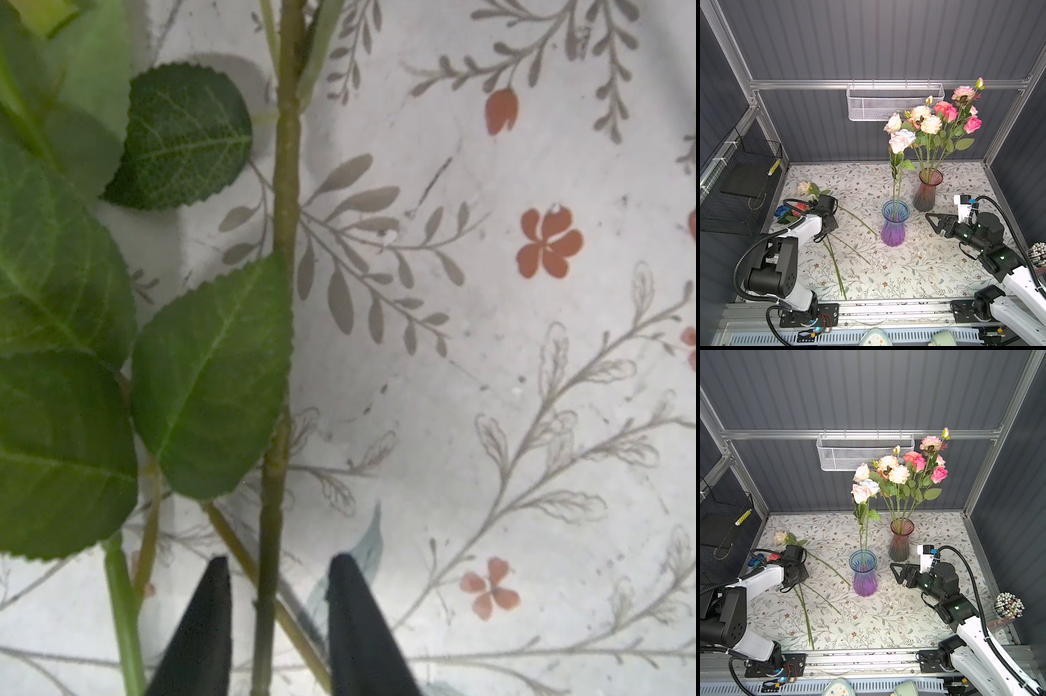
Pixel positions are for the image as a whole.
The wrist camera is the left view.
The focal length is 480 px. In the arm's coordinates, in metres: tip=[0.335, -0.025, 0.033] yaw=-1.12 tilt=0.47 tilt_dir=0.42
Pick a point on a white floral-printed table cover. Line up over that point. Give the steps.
White floral-printed table cover: at (556, 401)
Where the gripper would land: (272, 537)
Error right in the image ~ 0.068 m
Error up in the image ~ 0.030 m
Image right, in the arm's axes = (cos(yaw), sin(yaw)) = (cos(-1.12), sin(-1.12)) = (0.436, -0.900)
Image up, in the arm's axes = (-sin(yaw), cos(yaw)) = (0.900, 0.436)
Move = error right * image right + error up * image up = 0.068 * (0.436, -0.900) + 0.030 * (0.900, 0.436) = (0.057, -0.048) m
New position = tip + move = (0.335, -0.025) + (0.057, -0.048) = (0.392, -0.073) m
Length of the move = sqrt(0.057**2 + (-0.048)**2) = 0.075 m
Lined up already (within 0.02 m)? 0.075 >= 0.02, so no
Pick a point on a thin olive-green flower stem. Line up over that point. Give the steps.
Thin olive-green flower stem: at (285, 216)
Where the gripper would land: (272, 537)
Error right in the image ~ 0.004 m
Error up in the image ~ 0.072 m
Image right, in the arm's axes = (cos(yaw), sin(yaw)) = (cos(-1.12), sin(-1.12)) = (0.436, -0.900)
Image up, in the arm's axes = (-sin(yaw), cos(yaw)) = (0.900, 0.436)
Move = error right * image right + error up * image up = 0.004 * (0.436, -0.900) + 0.072 * (0.900, 0.436) = (0.067, 0.028) m
New position = tip + move = (0.335, -0.025) + (0.067, 0.028) = (0.402, 0.003) m
Length of the move = sqrt(0.067**2 + 0.028**2) = 0.073 m
Lined up already (within 0.02 m)? 0.073 >= 0.02, so no
